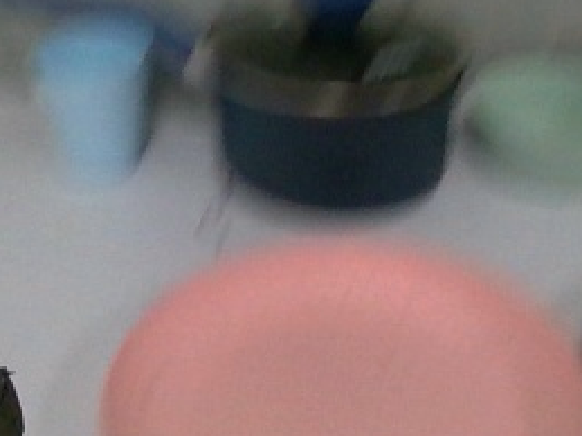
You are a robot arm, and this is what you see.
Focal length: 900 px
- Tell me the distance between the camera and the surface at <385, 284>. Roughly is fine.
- Approx. 0.50 meters.
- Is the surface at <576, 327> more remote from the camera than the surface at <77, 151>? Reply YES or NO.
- NO.
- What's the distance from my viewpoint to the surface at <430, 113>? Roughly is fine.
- Approx. 0.55 meters.
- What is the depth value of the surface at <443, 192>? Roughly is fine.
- Approx. 0.60 meters.
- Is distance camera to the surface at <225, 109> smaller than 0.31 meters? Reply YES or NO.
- NO.
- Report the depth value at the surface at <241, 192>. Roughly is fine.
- Approx. 0.59 meters.
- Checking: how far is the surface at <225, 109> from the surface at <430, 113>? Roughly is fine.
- Approx. 0.13 meters.
